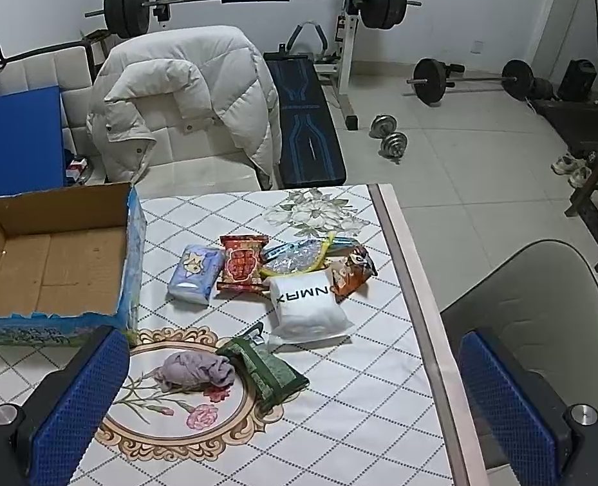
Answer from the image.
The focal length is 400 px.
Find a green pouch. Give the pixel, then the depth in cm. Answer: [264, 366], 53cm
How far away does the empty cardboard box sit from the point where this was shot? [cm] Roughly is fine. Answer: Maybe 63cm.
Where in the image do you see a bunched purple cloth, and how far from the camera (in cm)? Answer: [196, 371], 52cm
From this vantage point, how far off is pixel [508, 76]? [cm] Roughly is fine. Answer: 242cm from the camera.
